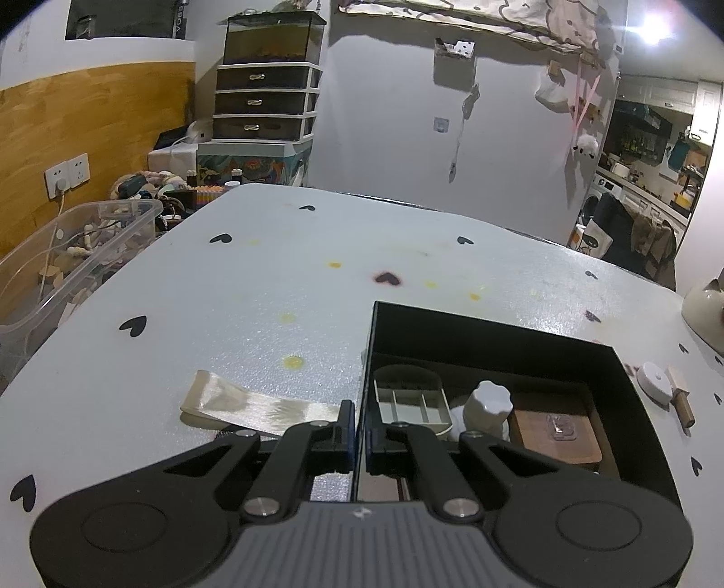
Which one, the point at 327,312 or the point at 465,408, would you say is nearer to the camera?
the point at 465,408

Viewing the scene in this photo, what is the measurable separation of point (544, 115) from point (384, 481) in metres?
1.370

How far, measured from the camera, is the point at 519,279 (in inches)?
16.95

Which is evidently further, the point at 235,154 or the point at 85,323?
the point at 235,154

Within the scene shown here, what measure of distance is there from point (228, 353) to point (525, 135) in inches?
51.53

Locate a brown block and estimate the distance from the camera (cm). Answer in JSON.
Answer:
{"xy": [556, 429], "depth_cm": 21.6}

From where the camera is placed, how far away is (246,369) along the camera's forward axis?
24.8 cm

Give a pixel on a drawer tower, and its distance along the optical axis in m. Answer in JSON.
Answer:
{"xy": [268, 101], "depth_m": 0.890}

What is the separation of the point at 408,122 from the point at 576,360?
3.839 feet

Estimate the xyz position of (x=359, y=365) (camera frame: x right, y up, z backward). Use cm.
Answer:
(-0.1, -2.9, -26.7)

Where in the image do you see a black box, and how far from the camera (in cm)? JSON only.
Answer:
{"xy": [497, 334], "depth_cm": 22.2}

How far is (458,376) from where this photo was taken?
24.4 cm

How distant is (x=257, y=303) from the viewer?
0.311m

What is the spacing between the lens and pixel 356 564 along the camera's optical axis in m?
0.044

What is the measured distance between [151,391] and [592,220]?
1466 millimetres

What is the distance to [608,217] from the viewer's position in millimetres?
1000

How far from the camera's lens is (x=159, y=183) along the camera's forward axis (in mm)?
861

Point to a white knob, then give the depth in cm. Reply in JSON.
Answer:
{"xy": [491, 402], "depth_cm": 20.2}

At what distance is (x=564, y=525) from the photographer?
4.8cm

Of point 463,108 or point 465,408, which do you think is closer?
point 465,408

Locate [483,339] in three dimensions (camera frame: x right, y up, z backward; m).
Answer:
(0.085, -0.007, -0.226)

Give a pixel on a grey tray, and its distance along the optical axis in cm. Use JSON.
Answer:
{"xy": [408, 400], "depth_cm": 22.2}
